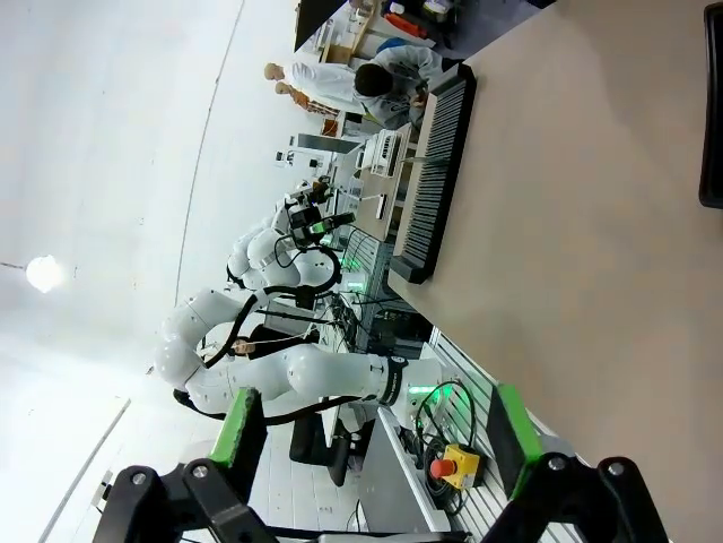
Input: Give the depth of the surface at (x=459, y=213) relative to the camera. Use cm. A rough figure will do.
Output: The surface at (x=459, y=213) sits about 77 cm away.
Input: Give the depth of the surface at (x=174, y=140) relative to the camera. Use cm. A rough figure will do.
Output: The surface at (x=174, y=140) sits about 468 cm away.
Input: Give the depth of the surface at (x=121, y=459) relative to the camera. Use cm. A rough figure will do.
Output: The surface at (x=121, y=459) sits about 270 cm away.
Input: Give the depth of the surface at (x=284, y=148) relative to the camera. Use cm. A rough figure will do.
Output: The surface at (x=284, y=148) sits about 505 cm away.
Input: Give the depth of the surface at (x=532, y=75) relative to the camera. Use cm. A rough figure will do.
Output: The surface at (x=532, y=75) sits about 56 cm away.
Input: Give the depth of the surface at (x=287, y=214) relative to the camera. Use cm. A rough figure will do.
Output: The surface at (x=287, y=214) sits about 104 cm away.
